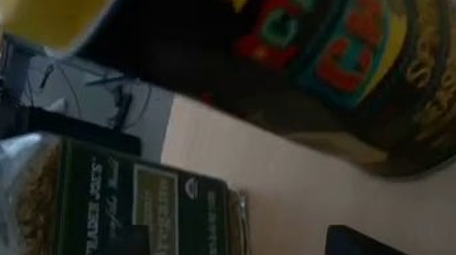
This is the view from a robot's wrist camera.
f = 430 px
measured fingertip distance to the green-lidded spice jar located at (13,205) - 0.058 metres
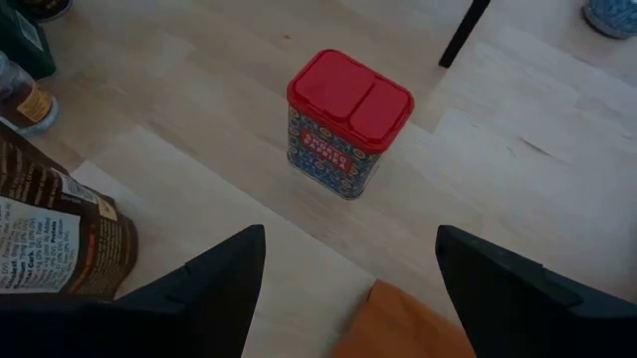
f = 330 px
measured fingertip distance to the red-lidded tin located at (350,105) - 0.093 metres
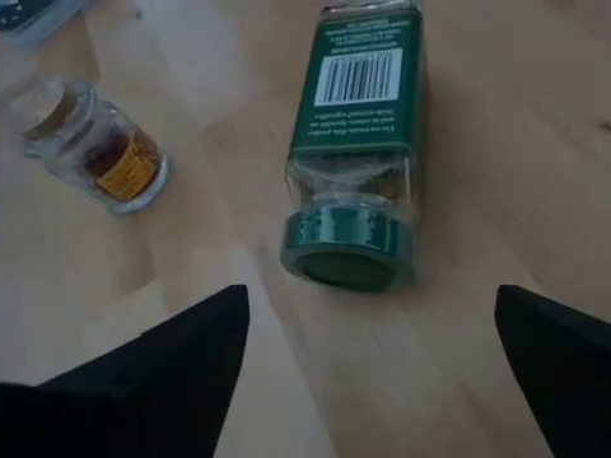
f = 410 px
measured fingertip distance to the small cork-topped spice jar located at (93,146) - 0.138 metres
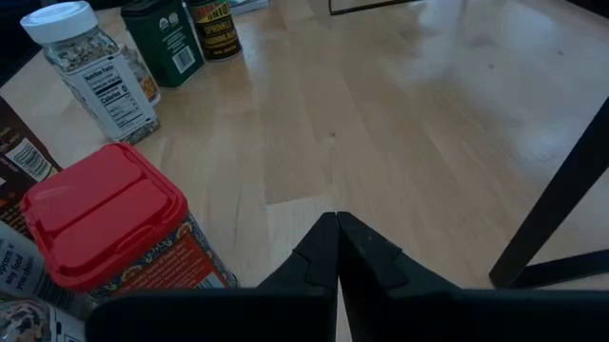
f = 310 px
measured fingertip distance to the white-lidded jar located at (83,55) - 0.229 metres
